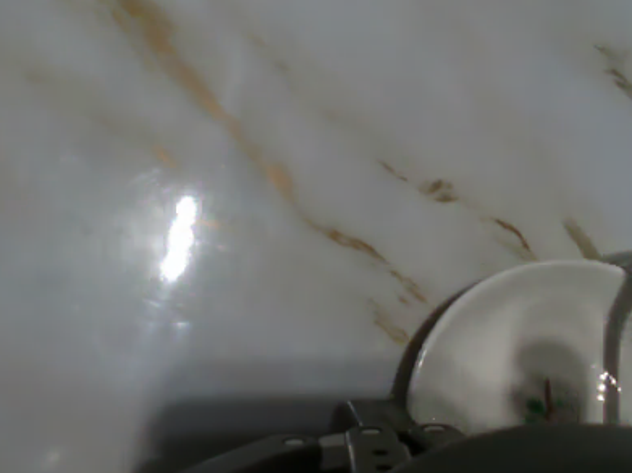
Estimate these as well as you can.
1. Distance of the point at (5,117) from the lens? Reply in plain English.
It's roughly 21.8 cm from the lens.
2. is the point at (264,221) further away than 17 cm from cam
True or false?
true
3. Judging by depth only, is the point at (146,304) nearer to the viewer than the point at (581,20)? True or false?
true
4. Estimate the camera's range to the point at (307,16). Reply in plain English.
24.0 cm or so.
